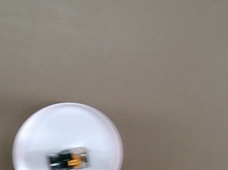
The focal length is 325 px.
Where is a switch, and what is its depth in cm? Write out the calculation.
Position in the image: (68, 161)
Endpoints: (48, 164), (87, 156)
Apparent size = √((87 - 48)² + (164 - 156)²) = 40 px
Physical size ≈ 6.8 cm
Depth = focal length × physical size / apparent size = 325 × 6.8 / 40 = 55.2 cm
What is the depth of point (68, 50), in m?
0.54
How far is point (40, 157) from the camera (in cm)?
57.2
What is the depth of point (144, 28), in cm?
54.3
